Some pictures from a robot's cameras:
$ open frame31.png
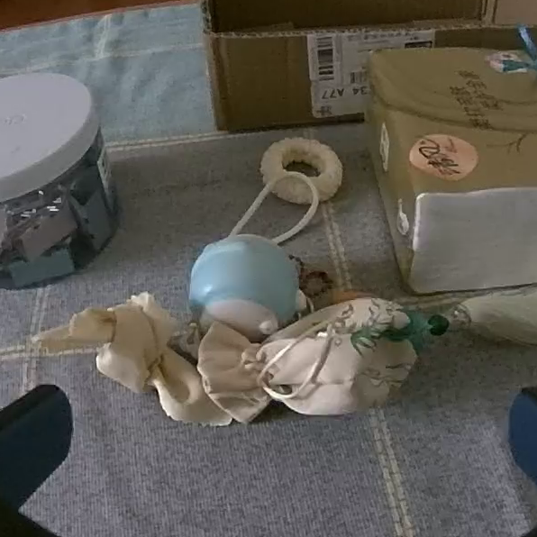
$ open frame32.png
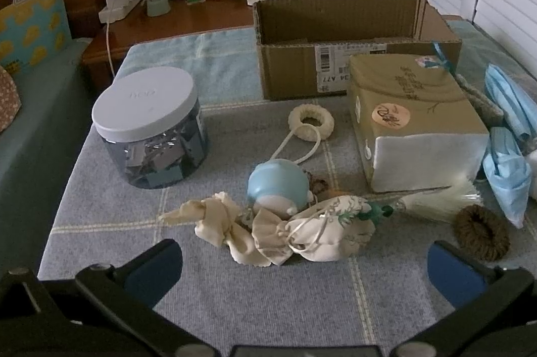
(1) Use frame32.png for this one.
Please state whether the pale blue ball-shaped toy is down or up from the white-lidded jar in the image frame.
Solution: Down.
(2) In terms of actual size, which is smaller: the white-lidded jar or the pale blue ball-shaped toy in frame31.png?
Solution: The pale blue ball-shaped toy.
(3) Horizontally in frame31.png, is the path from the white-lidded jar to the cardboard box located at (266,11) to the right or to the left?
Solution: Right.
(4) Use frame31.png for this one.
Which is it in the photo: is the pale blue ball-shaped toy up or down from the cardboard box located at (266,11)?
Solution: Down.
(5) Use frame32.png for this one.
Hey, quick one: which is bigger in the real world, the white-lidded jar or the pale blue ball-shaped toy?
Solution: The white-lidded jar.
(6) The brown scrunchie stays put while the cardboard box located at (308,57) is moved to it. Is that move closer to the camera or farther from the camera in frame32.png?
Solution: Closer.
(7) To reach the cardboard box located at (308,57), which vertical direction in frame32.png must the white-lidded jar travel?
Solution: Up.
